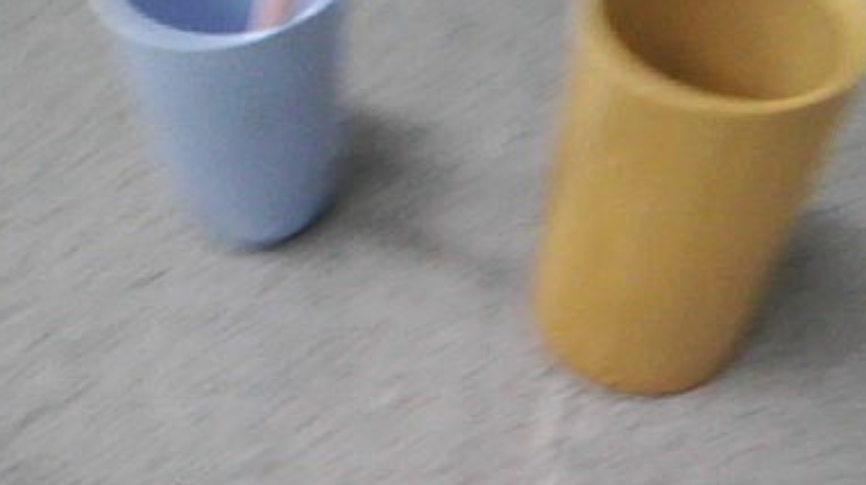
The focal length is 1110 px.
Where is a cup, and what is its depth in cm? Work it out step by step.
Position in the image: (234, 100)
Opposite edges: (137, 108), (344, 19)
Size in the image = √((344 - 137)² + (108 - 19)²) = 225 px
True size ≈ 7.6 cm
Depth = focal length · true size / size in the image = 1110 · 7.6 / 225 = 37.5 cm
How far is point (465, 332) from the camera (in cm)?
40.6
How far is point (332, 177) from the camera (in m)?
0.43
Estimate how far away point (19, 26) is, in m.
0.51
